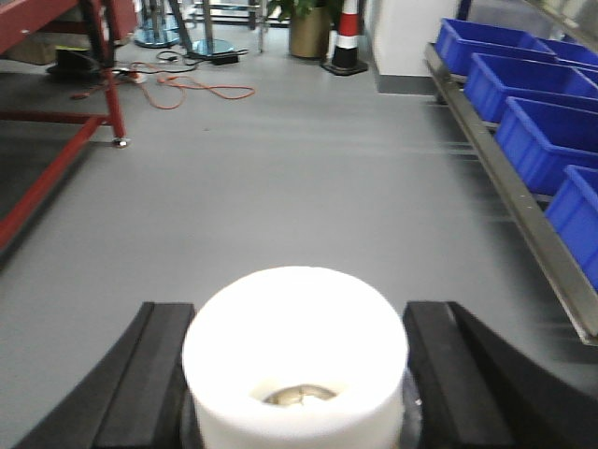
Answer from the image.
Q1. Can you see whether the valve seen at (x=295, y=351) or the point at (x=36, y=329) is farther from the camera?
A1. point at (x=36, y=329)

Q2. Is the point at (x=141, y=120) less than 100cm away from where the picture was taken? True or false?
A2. False.

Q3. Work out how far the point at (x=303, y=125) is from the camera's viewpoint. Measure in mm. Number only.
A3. 2474

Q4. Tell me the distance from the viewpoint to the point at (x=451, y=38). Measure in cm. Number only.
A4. 222.9

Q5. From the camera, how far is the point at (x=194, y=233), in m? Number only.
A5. 1.778

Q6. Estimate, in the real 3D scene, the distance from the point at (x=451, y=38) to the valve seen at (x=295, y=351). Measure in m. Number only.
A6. 2.389

